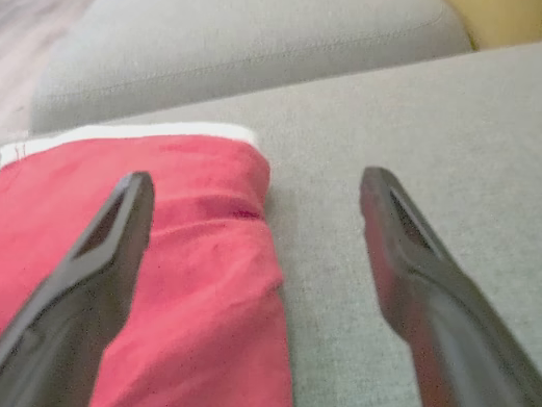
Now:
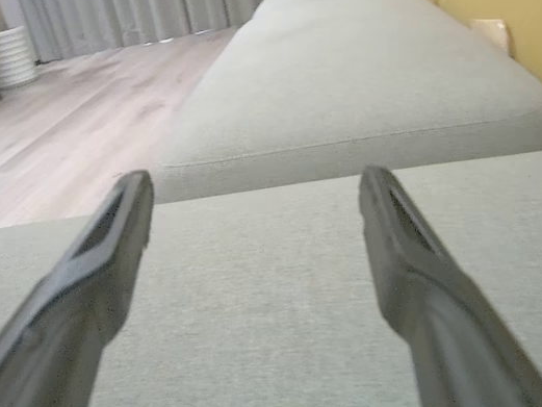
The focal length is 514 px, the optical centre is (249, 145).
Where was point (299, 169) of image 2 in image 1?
[192, 91]
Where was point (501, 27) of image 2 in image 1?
out of view
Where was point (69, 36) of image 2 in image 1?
out of view
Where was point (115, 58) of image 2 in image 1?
out of view
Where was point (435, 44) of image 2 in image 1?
out of view
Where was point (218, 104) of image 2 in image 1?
[108, 25]
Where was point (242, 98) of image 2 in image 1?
[134, 18]
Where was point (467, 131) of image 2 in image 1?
[362, 45]
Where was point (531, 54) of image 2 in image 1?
out of view
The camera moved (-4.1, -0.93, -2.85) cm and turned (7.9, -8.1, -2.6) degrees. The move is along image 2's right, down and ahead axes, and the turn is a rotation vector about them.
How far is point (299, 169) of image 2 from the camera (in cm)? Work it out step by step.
Match in image 1: (192, 91)
Lens distortion: small
Corrected for the turn = (192, 91) rotated by (-7.9, 8.1, 2.6) degrees = (266, 161)
Parallax in x = 266 - 299 = -33 px
Pixels from centre = 266 - 249 = 17 px
Depth = (focal length * move right - pixels from centre * move ahead) / parallax = (514 * (-4.1) - 17 * (-2.85)) / (-33) = (-2107.4 - (-48.45)) / (-33) = -2058.95 / (-33) = 62.4 cm
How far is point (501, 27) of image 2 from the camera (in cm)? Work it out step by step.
Match in image 1: out of view, so can't triangulate
Depth: about 87.0 cm
